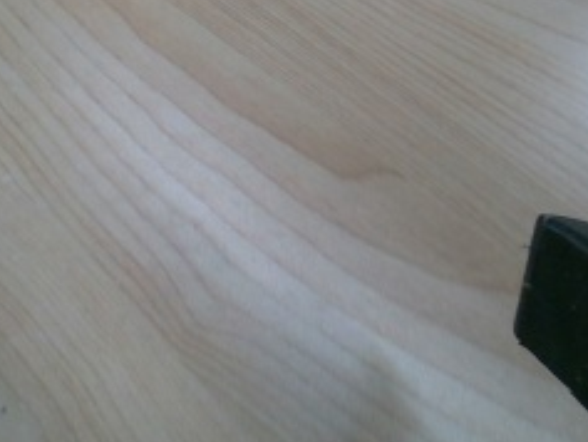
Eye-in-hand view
(1) Say whether the point at (98,217) sits closer to the lens than the point at (234,50) does. (yes/no)
Solution: Yes
(2) Find which of the point at (182,122) and the point at (569,11) lies farther from the camera.
Solution: The point at (569,11)
(3) What's the depth of the point at (271,48) in this frame?
Solution: 7.4 inches
(4) Could you estimate how far the point at (83,371) is from the camera?
Solution: 5.5 inches
(5) Give me the depth of the point at (214,167).
Solution: 6.6 inches
